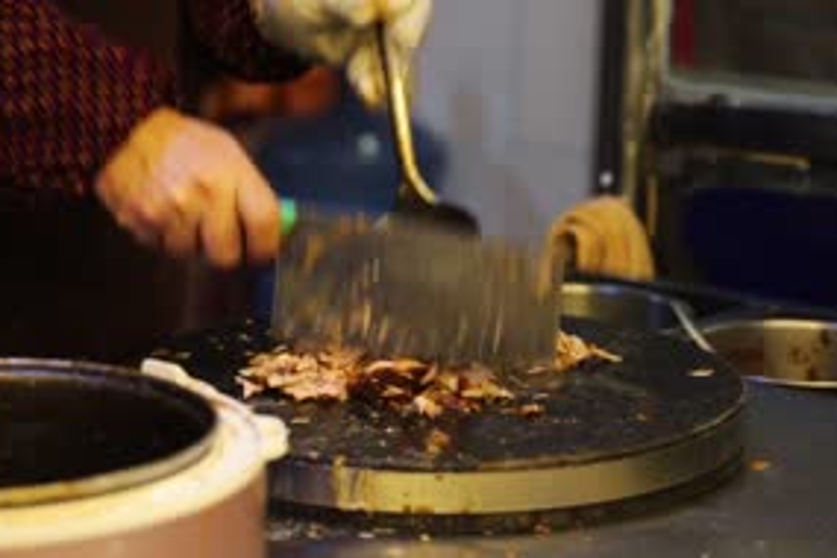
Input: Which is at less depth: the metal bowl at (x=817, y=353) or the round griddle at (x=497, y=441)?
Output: The round griddle.
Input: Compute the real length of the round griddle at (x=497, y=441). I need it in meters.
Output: 0.369 meters.
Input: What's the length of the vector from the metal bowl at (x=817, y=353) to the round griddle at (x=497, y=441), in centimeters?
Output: 59.6 centimeters.
